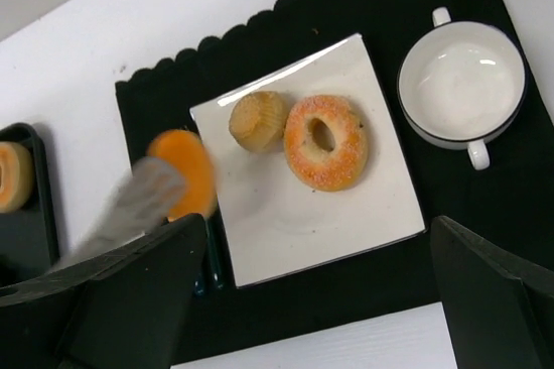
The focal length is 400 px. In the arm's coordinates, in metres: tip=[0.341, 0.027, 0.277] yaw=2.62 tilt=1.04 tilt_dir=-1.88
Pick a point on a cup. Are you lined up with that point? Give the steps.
Cup: at (461, 76)
Going straight down, the gripper lands at: (412, 226)
Offset right in the image ≈ 0.049 m
Offset up in the image ≈ 0.142 m
Image right, in the arm's axes = (cos(yaw), sin(yaw)) = (cos(2.62), sin(2.62)) = (-0.867, 0.498)
Image up, in the arm's axes = (-sin(yaw), cos(yaw)) = (-0.498, -0.867)
Move = offset right · image right + offset up · image up = 0.049 · (-0.867, 0.498) + 0.142 · (-0.498, -0.867) = (-0.113, -0.099) m
New position = tip + move = (0.341, 0.027) + (-0.113, -0.099) = (0.228, -0.072) m
Distance to move = √((-0.113)² + (-0.099)²) = 0.150 m
Lined up (within 0.02 m)? 0.150 ≥ 0.02, so no
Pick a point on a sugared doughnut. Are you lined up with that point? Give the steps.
Sugared doughnut: at (325, 168)
Going straight down, the gripper lands at: (412, 226)
Offset right in the image ≈ -0.078 m
Offset up in the image ≈ 0.055 m
Image right, in the arm's axes = (cos(yaw), sin(yaw)) = (cos(2.62), sin(2.62)) = (-0.867, 0.498)
Image up, in the arm's axes = (-sin(yaw), cos(yaw)) = (-0.498, -0.867)
Move = offset right · image right + offset up · image up = -0.078 · (-0.867, 0.498) + 0.055 · (-0.498, -0.867) = (0.040, -0.087) m
New position = tip + move = (0.341, 0.027) + (0.040, -0.087) = (0.381, -0.060) m
Distance to move = √(0.040² + (-0.087)²) = 0.096 m
Lined up (within 0.02 m)? 0.096 ≥ 0.02, so no
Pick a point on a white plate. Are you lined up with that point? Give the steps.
White plate: at (285, 227)
Going straight down, the gripper lands at: (412, 226)
Offset right in the image ≈ -0.134 m
Offset up in the image ≈ -0.001 m
Image right, in the arm's axes = (cos(yaw), sin(yaw)) = (cos(2.62), sin(2.62)) = (-0.867, 0.498)
Image up, in the arm's axes = (-sin(yaw), cos(yaw)) = (-0.498, -0.867)
Move = offset right · image right + offset up · image up = -0.134 · (-0.867, 0.498) + (-0.001) · (-0.498, -0.867) = (0.117, -0.066) m
New position = tip + move = (0.341, 0.027) + (0.117, -0.066) = (0.458, -0.039) m
Distance to move = √(0.117² + (-0.066)²) = 0.134 m
Lined up (within 0.02 m)? 0.134 ≥ 0.02, so no
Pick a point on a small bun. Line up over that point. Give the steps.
Small bun: at (258, 116)
Going straight down, the gripper lands at: (412, 226)
Offset right in the image ≈ -0.142 m
Offset up in the image ≈ 0.107 m
Image right, in the arm's axes = (cos(yaw), sin(yaw)) = (cos(2.62), sin(2.62)) = (-0.867, 0.498)
Image up, in the arm's axes = (-sin(yaw), cos(yaw)) = (-0.498, -0.867)
Move = offset right · image right + offset up · image up = -0.142 · (-0.867, 0.498) + 0.107 · (-0.498, -0.867) = (0.070, -0.163) m
New position = tip + move = (0.341, 0.027) + (0.070, -0.163) = (0.411, -0.136) m
Distance to move = √(0.070² + (-0.163)²) = 0.177 m
Lined up already (within 0.02 m)? 0.177 ≥ 0.02, so no
